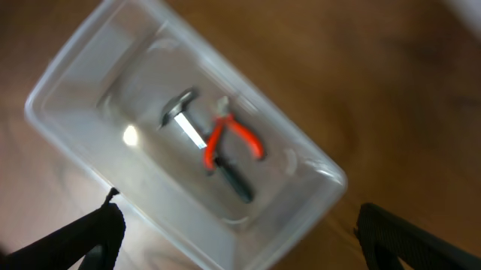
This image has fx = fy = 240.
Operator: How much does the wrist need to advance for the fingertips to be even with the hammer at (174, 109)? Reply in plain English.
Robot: 263 millimeters from the fingertips.
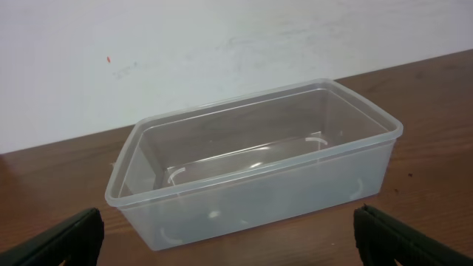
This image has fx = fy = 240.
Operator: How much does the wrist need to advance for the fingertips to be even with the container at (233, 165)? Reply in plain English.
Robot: 268 millimeters from the fingertips.
